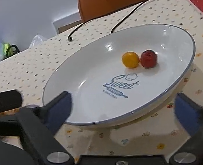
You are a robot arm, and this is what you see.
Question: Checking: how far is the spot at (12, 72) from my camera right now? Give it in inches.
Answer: It's roughly 21.6 inches from the lens.

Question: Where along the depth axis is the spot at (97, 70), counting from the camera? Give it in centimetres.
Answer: I'd say 34.4 centimetres.

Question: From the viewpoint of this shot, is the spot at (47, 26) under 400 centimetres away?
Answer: yes

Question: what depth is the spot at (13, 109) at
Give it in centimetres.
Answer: That's 20.0 centimetres.

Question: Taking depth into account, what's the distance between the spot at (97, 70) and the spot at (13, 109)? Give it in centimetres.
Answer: Somewhere around 17.1 centimetres.

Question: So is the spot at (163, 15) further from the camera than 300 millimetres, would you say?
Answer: yes

